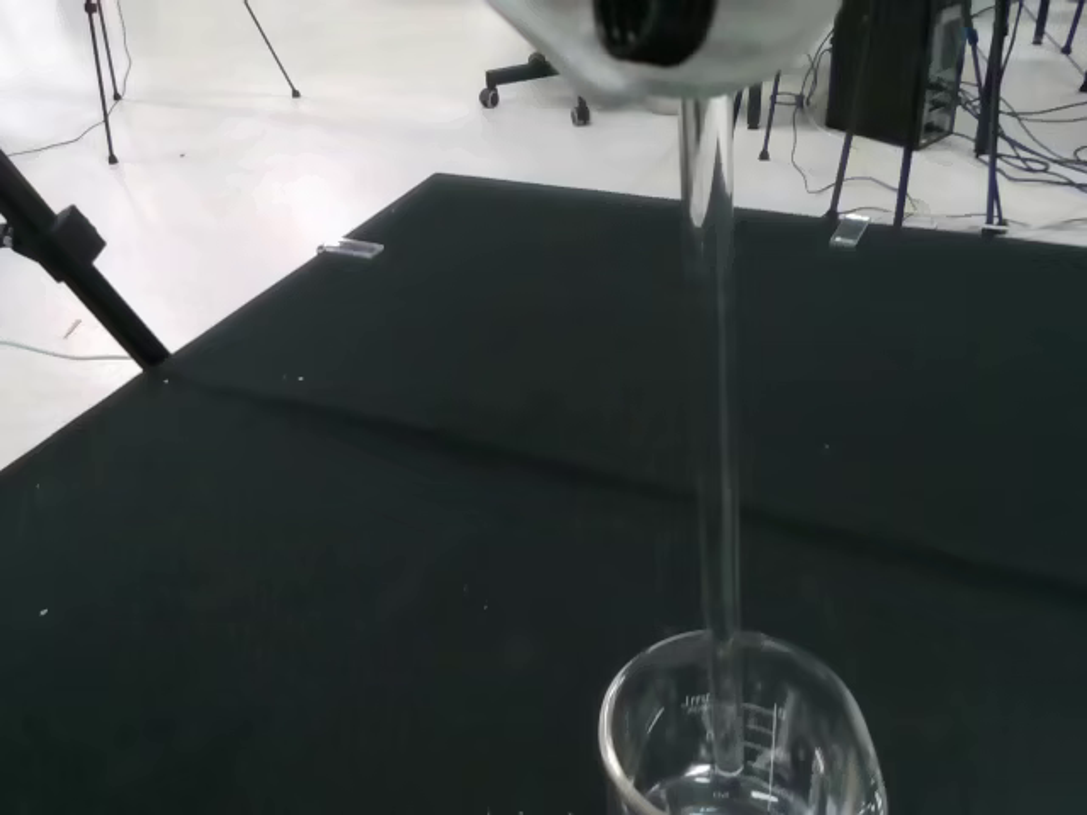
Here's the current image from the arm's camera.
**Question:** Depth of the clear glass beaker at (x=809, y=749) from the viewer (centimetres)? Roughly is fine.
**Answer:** 29

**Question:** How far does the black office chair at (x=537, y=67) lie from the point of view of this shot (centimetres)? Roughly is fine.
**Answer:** 324

